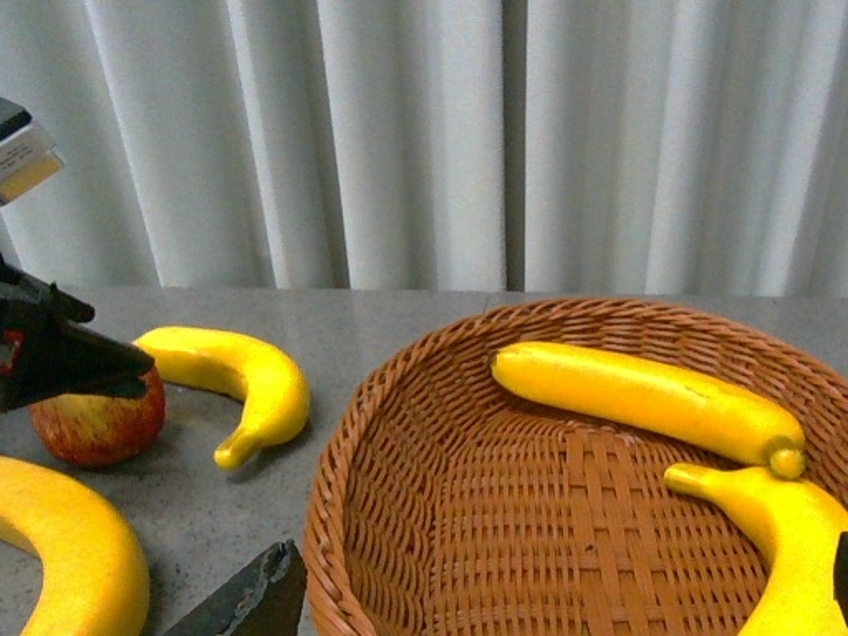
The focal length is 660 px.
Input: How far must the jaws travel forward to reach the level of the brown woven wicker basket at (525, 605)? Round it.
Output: Looks like 13 centimetres.
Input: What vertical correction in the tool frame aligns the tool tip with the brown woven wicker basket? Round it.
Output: I'd say 15 centimetres down.
